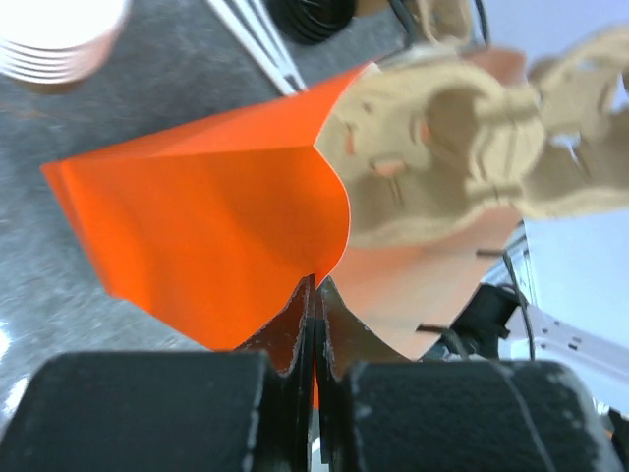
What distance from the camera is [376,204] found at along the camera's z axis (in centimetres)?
23.6

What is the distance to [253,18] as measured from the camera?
40.7 centimetres

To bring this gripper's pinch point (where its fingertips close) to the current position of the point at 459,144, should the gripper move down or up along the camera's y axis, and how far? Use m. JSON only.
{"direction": "up", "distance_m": 0.069}

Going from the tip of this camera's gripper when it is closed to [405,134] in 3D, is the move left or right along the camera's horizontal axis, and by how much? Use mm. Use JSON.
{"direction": "right", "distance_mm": 50}

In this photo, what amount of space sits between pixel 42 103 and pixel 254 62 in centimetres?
20.2

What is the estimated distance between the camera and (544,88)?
0.638 ft

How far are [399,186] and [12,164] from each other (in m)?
0.305

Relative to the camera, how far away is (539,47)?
589 millimetres

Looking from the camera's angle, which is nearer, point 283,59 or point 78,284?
point 78,284

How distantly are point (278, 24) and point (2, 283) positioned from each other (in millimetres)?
358

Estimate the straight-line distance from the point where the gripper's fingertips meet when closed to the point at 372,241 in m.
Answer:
0.096

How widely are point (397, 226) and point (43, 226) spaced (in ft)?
0.957

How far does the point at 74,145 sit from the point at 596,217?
726 millimetres

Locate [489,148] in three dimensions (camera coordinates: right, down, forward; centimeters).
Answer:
(8.9, -4.6, 20.1)

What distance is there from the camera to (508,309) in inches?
17.72

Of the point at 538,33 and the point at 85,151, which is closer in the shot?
the point at 85,151

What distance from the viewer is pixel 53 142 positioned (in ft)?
1.050

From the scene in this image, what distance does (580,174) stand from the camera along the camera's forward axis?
0.723 ft

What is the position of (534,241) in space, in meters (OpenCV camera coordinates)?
(0.406, 0.008, 0.727)

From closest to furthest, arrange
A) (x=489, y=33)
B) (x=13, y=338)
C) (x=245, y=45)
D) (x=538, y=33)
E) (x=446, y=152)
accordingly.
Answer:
(x=446, y=152) → (x=13, y=338) → (x=245, y=45) → (x=538, y=33) → (x=489, y=33)

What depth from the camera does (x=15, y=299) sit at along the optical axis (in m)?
0.312

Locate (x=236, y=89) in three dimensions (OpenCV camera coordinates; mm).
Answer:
(-89, -156, 406)

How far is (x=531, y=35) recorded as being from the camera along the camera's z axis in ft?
1.941

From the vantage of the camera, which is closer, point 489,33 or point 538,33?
point 538,33

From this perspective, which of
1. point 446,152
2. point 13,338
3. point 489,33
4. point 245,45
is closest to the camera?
point 446,152

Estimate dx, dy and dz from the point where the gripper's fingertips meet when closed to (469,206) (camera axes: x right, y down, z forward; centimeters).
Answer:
(8.7, -3.6, 7.0)

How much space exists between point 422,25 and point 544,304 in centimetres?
56.3
